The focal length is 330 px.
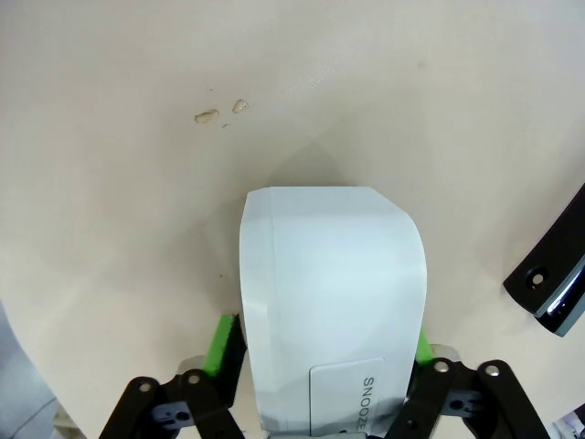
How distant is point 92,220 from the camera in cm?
13.6

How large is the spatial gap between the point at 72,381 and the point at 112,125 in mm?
171

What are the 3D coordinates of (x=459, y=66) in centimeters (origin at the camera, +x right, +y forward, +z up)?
(7.2, 12.2, 7.6)

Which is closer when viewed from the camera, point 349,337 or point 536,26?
point 349,337

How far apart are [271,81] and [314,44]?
0.078ft

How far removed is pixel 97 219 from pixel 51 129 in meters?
0.050

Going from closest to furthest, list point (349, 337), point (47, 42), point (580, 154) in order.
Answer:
point (349, 337), point (47, 42), point (580, 154)

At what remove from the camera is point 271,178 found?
13.6 cm

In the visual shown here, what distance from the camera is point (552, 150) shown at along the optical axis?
0.138m

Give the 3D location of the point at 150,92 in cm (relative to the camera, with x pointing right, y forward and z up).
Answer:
(-6.2, 11.9, 6.0)

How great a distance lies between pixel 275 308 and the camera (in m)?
0.078

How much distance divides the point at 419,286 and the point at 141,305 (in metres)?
0.135

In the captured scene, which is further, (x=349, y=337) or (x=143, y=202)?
(x=143, y=202)

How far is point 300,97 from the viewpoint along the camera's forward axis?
12.5cm

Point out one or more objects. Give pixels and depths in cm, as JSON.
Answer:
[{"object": "small white SNOOZE box", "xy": [328, 273], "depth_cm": 7.9}]

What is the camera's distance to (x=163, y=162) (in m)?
0.130

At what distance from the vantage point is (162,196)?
135 millimetres

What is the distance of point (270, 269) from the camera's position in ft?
0.254
